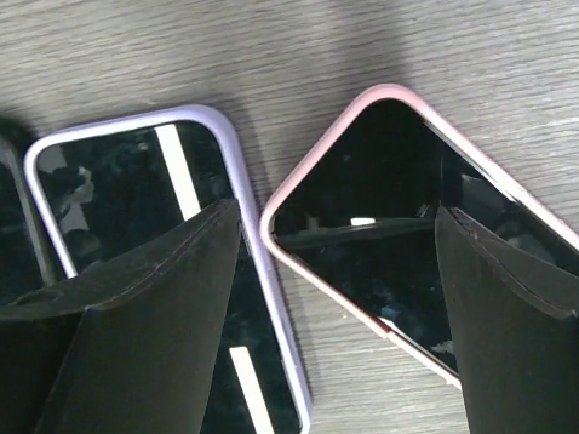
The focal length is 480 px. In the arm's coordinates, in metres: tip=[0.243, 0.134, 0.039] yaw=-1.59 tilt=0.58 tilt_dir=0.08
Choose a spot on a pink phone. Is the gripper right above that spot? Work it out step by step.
Pink phone: pixel (349, 218)
Spot straight below the gripper: (339, 200)
Offset right in the image ≈ 0.003 m
Offset up in the image ≈ -0.007 m
Image right, in the arm's axes = (cos(yaw), sin(yaw)) = (cos(-1.59), sin(-1.59)) = (-0.019, -1.000)
Image up, in the arm's axes = (-sin(yaw), cos(yaw)) = (1.000, -0.019)
Move = offset right × image right + offset up × image up = 0.003 × (-0.019, -1.000) + (-0.007) × (1.000, -0.019) = (-0.007, -0.003) m
New position = tip + move = (0.243, 0.134) + (-0.007, -0.003) = (0.236, 0.131) m
Length of the move = √((-0.007)² + (-0.003)²) = 0.008 m
Lined up (within 0.02 m)? 0.008 < 0.02, so yes
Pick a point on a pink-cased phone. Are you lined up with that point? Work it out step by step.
Pink-cased phone: pixel (473, 155)
Spot straight below the gripper: (339, 200)
Offset right in the image ≈ 0.044 m
Offset up in the image ≈ 0.016 m
Image right, in the arm's axes = (cos(yaw), sin(yaw)) = (cos(-1.59), sin(-1.59)) = (-0.019, -1.000)
Image up, in the arm's axes = (-sin(yaw), cos(yaw)) = (1.000, -0.019)
Move = offset right × image right + offset up × image up = 0.044 × (-0.019, -1.000) + 0.016 × (1.000, -0.019) = (0.015, -0.044) m
New position = tip + move = (0.243, 0.134) + (0.015, -0.044) = (0.258, 0.090) m
Length of the move = √(0.015² + (-0.044)²) = 0.046 m
Lined up (within 0.02 m)? 0.046 ≥ 0.02, so no
